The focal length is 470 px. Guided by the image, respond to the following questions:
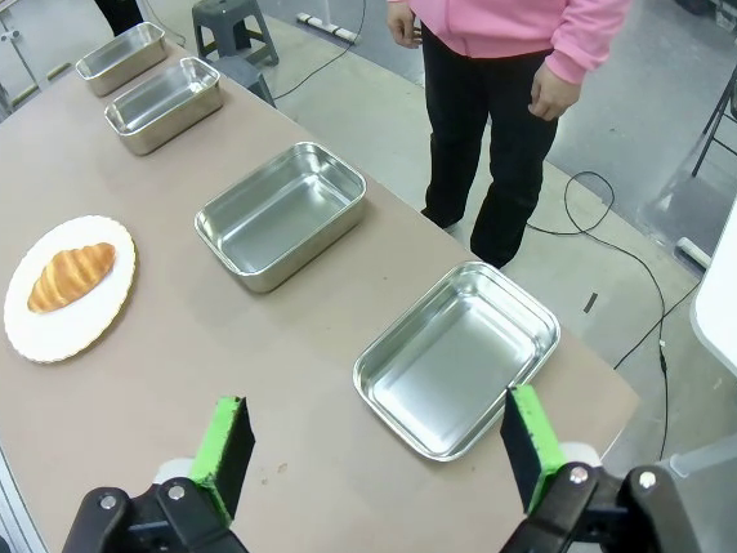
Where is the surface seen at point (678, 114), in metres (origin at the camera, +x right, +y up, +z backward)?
(1.658, 0.858, -1.984)

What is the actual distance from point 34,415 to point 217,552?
1.777ft

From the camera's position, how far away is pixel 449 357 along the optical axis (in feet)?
1.539

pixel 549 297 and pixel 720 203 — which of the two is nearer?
pixel 549 297

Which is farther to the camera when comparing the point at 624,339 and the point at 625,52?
the point at 625,52

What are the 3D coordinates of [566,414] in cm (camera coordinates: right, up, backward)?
(19.9, -13.8, -42.4)

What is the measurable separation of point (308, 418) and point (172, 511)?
37.3 cm

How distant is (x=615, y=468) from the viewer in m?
1.186

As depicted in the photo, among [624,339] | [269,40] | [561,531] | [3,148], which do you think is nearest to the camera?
[561,531]

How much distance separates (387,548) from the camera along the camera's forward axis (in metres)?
0.374

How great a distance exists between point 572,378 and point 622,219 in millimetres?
1487

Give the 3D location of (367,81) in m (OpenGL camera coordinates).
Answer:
(0.002, 0.961, -2.163)

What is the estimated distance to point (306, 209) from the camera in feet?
1.891

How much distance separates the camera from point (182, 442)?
1.412ft

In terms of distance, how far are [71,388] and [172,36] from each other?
296.7cm

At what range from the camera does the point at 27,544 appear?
46.5 cm

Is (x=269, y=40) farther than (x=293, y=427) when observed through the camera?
Yes

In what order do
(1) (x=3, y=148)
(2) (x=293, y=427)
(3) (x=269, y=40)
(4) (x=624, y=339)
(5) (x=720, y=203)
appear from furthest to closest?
1. (3) (x=269, y=40)
2. (5) (x=720, y=203)
3. (4) (x=624, y=339)
4. (1) (x=3, y=148)
5. (2) (x=293, y=427)

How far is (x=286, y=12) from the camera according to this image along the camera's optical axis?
2631mm

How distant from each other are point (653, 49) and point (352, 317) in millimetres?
2968

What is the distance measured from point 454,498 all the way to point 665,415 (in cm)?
125.4

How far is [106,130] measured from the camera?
0.700 meters

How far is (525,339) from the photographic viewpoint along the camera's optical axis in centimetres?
46.7
